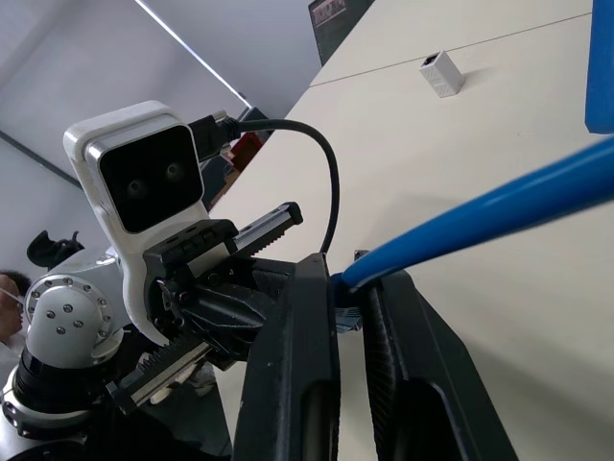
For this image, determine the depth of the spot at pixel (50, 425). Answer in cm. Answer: 25.2 centimeters
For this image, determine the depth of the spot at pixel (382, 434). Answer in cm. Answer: 6.7 centimeters
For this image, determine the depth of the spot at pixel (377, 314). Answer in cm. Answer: 7.1 centimeters
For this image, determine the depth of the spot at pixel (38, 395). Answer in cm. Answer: 24.4 centimeters
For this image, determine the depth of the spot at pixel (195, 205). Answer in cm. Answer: 17.3 centimeters
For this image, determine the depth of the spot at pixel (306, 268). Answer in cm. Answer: 8.6 centimeters
